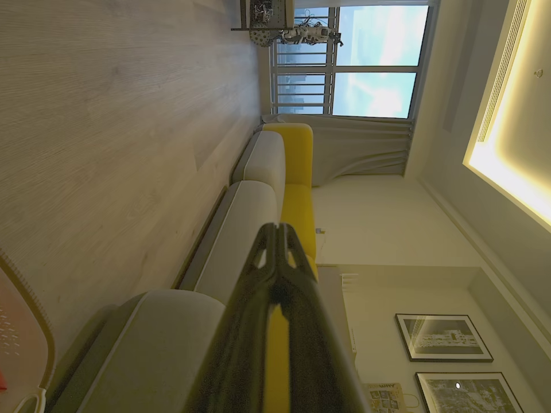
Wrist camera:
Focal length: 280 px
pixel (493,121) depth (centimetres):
293.6
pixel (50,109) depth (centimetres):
56.1
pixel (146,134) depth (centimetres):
93.8
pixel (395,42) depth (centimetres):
343.6
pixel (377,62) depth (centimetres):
355.8
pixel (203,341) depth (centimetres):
62.2
